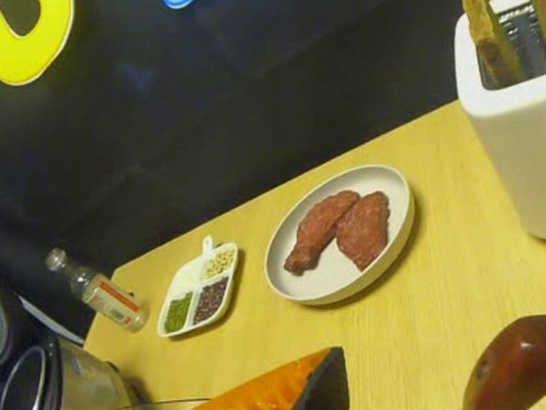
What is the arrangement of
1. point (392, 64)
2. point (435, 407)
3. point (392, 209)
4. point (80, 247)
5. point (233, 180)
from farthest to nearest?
point (80, 247), point (233, 180), point (392, 64), point (392, 209), point (435, 407)

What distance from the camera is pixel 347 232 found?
1.600 feet

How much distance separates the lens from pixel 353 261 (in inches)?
17.78

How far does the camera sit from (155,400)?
567mm

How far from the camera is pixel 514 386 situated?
0.328 feet

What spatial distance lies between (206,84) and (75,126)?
0.315 metres

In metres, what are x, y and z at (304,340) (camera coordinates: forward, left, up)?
(0.443, -0.023, -0.157)

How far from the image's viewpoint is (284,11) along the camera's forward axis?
1.947 feet

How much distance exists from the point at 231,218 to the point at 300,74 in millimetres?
301

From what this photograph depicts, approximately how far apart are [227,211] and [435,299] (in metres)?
0.545

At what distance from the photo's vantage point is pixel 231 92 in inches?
27.32

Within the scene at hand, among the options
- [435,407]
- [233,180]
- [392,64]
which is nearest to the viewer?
[435,407]

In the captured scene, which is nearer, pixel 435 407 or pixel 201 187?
pixel 435 407

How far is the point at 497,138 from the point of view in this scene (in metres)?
0.252

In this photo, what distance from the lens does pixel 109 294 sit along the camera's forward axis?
72.4 centimetres

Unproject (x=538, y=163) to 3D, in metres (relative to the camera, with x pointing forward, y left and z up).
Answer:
(0.250, -0.170, 0.029)

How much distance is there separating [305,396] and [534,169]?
23.3 cm

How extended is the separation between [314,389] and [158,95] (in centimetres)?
69.8

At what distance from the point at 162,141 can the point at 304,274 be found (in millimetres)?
420

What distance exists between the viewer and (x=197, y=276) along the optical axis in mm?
687

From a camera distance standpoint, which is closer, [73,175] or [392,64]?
[392,64]

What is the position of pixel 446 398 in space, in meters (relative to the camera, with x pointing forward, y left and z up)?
(0.283, -0.112, -0.164)

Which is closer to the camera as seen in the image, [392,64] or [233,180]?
[392,64]
